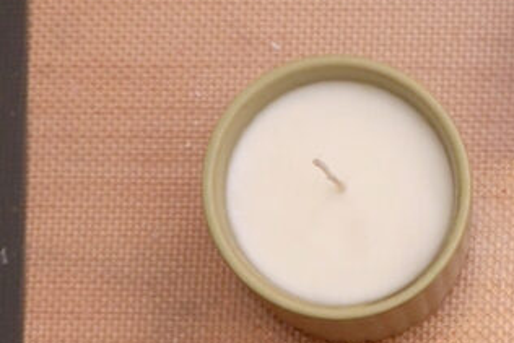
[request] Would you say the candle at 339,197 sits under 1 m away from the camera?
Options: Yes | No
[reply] Yes
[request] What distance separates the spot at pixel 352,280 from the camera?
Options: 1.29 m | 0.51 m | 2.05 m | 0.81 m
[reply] 0.51 m
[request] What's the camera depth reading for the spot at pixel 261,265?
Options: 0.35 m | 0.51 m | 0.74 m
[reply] 0.51 m
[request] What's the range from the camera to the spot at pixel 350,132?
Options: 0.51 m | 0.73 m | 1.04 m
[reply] 0.51 m
